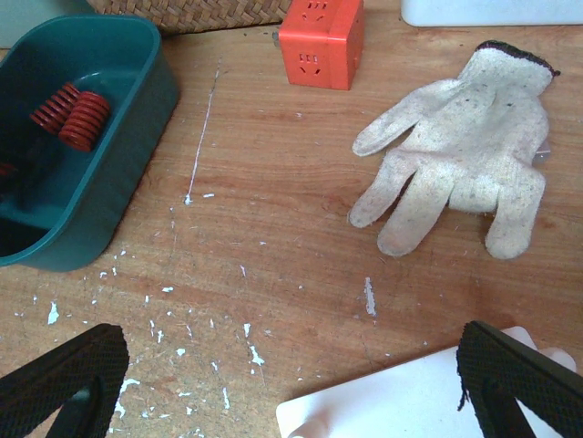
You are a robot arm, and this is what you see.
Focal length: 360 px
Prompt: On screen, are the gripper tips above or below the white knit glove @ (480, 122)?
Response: In the 2D image, the gripper tips are below the white knit glove @ (480, 122).

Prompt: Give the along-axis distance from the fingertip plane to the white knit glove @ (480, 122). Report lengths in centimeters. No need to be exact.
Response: 21 cm more.

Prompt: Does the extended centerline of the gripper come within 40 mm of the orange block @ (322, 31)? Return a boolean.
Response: False

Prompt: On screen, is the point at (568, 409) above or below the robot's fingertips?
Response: The point at (568, 409) appears below the robot's fingertips in the shot.

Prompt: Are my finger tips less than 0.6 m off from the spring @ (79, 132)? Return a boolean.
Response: True

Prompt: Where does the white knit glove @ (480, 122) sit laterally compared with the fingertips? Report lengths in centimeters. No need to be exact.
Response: It's 14 cm right.

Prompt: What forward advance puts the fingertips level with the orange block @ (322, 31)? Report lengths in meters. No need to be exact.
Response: That'd be 0.25 m.

